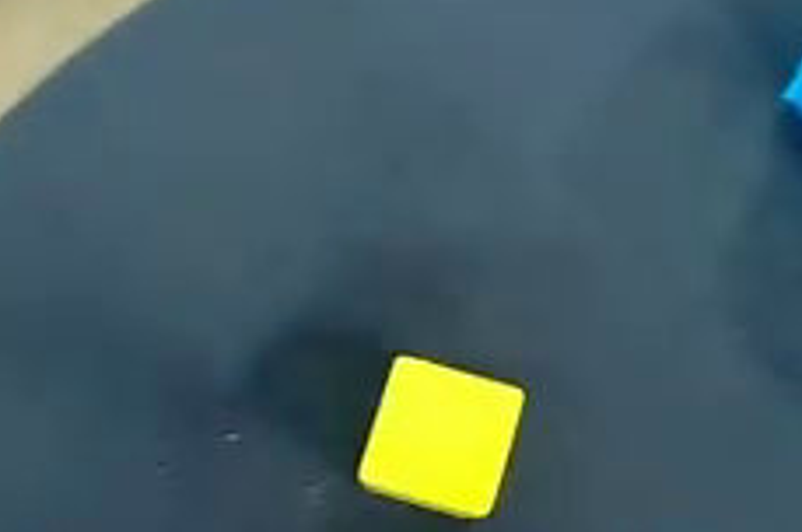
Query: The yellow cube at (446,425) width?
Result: 3.0 centimetres
